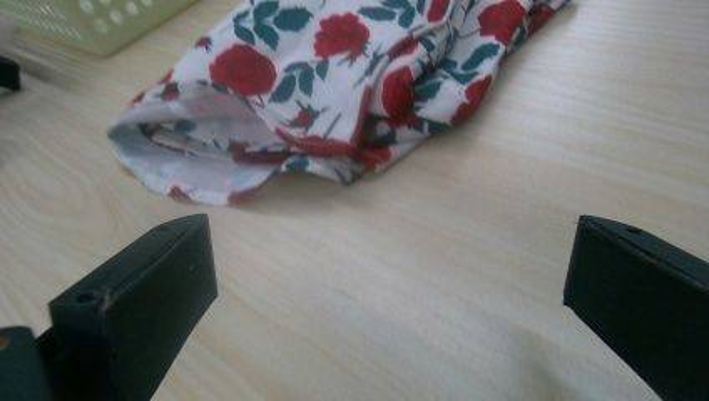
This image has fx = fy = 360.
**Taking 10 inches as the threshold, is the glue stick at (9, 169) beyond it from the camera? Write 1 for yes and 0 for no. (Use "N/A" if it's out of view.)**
N/A

